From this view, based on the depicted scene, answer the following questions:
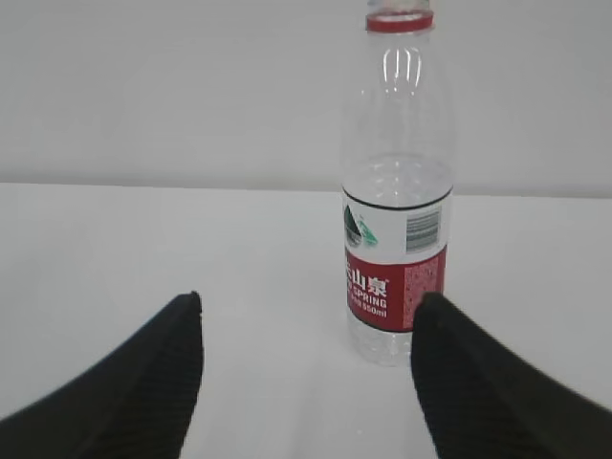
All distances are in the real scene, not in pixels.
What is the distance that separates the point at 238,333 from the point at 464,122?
299 mm

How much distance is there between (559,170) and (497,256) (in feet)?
0.473

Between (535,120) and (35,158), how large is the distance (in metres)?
0.570

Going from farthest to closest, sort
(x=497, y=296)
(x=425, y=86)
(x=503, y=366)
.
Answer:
(x=425, y=86), (x=497, y=296), (x=503, y=366)

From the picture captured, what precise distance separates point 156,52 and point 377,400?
1.300ft

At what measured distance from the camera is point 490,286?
0.369 meters

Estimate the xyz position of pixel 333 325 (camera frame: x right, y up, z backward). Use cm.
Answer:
(1.9, -8.3, -34.7)

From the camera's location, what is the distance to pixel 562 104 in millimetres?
443

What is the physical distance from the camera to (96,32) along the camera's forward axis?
485 millimetres

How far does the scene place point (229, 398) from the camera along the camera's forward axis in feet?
0.983

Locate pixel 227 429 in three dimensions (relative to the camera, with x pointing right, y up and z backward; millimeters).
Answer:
(-48, -129, -281)

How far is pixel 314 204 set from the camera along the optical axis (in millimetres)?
498

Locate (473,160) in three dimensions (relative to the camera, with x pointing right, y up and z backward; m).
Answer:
(0.171, 0.054, -0.486)

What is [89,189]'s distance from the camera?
0.564m

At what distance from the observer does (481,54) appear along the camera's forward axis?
17.02 inches

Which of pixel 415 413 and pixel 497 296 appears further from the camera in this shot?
pixel 497 296

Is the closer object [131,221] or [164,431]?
[164,431]

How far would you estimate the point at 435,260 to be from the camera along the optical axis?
0.878 feet

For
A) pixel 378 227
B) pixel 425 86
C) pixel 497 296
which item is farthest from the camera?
pixel 425 86

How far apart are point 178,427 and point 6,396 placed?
28.7cm

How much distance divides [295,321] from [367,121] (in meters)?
0.176

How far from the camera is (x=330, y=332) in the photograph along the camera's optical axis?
1.119ft

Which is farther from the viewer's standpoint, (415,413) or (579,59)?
(579,59)
